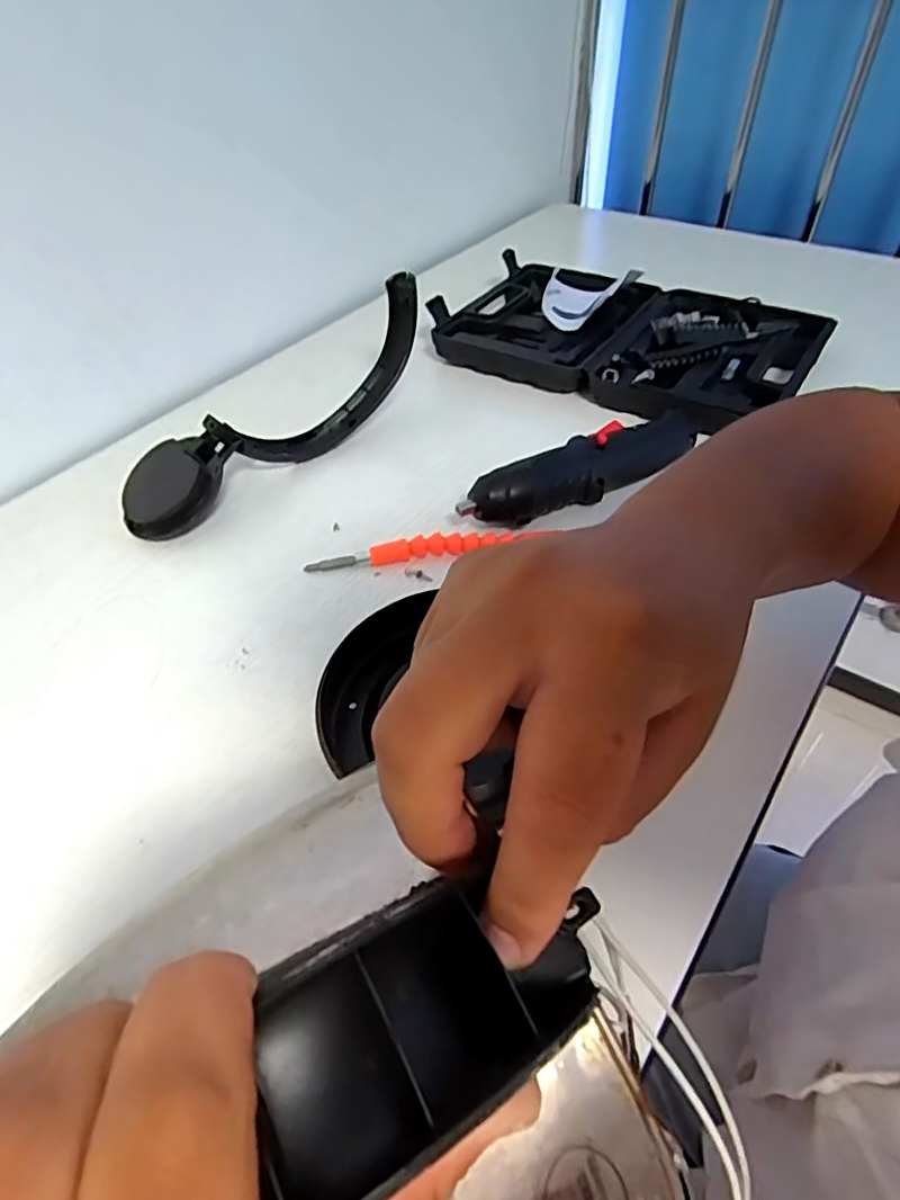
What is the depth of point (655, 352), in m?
0.630
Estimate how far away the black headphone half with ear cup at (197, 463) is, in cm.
51.5
